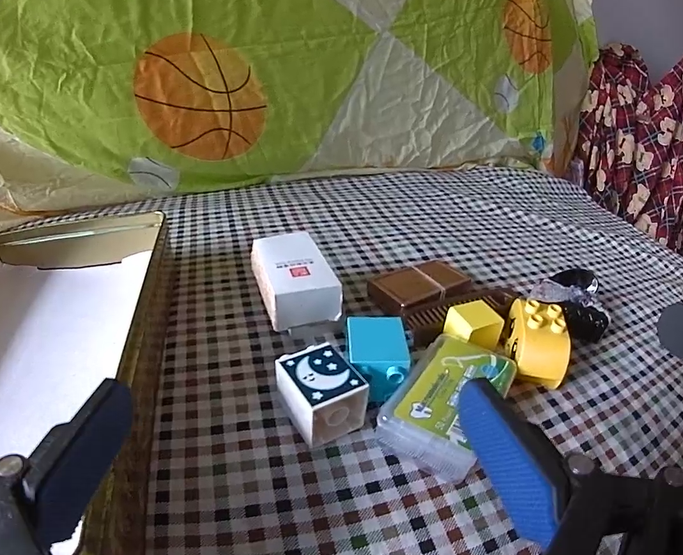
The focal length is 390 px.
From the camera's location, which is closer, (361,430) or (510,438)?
(510,438)

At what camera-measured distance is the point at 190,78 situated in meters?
0.374

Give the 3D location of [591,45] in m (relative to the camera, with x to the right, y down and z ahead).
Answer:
(0.565, -0.490, 0.608)

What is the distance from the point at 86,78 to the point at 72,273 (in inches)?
8.76

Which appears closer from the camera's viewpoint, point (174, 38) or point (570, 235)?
point (174, 38)

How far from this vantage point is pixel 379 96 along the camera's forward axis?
48.6 cm

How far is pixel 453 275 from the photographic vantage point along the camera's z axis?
297mm

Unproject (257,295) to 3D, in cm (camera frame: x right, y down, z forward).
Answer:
(-6.3, 1.4, 29.2)

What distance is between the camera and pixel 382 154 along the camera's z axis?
537 mm

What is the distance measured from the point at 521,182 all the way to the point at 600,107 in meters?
0.378

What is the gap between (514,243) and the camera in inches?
15.46

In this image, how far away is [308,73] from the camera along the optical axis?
0.430 metres

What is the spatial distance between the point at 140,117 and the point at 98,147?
66 mm

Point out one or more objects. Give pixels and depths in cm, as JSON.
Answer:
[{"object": "basketball-print sheet", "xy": [204, 25], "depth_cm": 34.9}, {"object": "green floss case", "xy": [434, 409], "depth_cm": 17.3}, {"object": "blue block", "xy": [378, 348], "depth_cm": 20.2}, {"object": "small yellow cube", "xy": [474, 322], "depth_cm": 22.8}, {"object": "white box", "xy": [297, 288], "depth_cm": 21.6}, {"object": "moon block", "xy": [321, 387], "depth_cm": 17.5}]

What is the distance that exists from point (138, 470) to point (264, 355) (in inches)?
4.32

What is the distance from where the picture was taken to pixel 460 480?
164mm

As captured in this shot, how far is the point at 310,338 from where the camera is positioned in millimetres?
252

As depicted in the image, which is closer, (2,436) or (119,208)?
(2,436)
